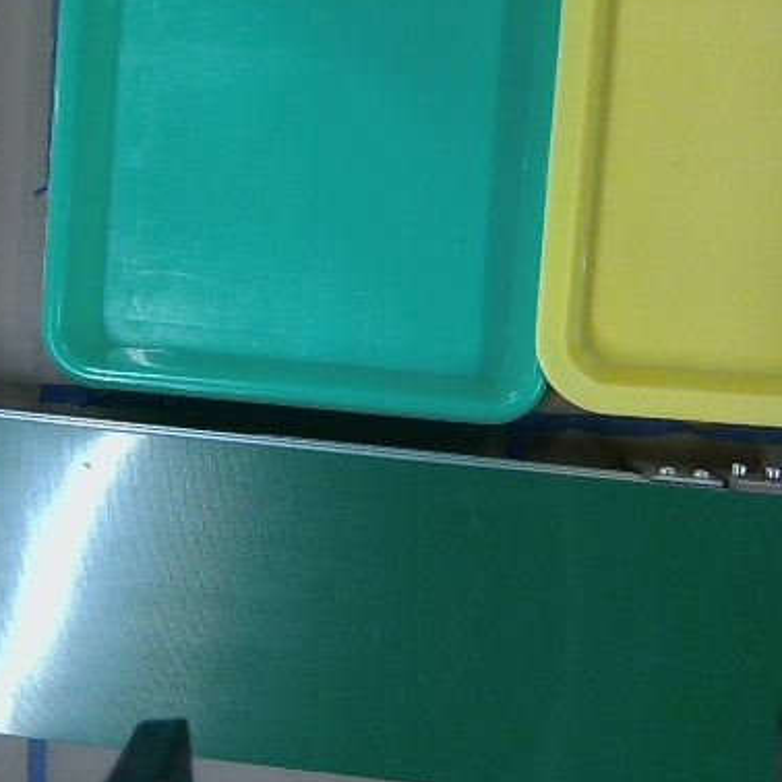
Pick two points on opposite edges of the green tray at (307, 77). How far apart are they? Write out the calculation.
Real size ≈ 24.0 cm
Edge pixels: (55, 133), (544, 158)
Size in pixels = √((544 − 55)² + (158 − 133)²) = 490 px
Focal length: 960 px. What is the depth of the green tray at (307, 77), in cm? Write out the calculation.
Distance from the camera = focal length × real size ÷ size in pixels = 960 × 24.0 ÷ 490 = 47.0 cm
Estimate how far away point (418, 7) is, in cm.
47.6
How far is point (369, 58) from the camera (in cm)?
48.0
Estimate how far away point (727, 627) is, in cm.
42.2
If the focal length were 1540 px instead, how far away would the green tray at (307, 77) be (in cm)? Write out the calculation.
Distance from the camera = focal length × real size ÷ size in pixels = 1540 × 24.0 ÷ 490 = 75.4 cm
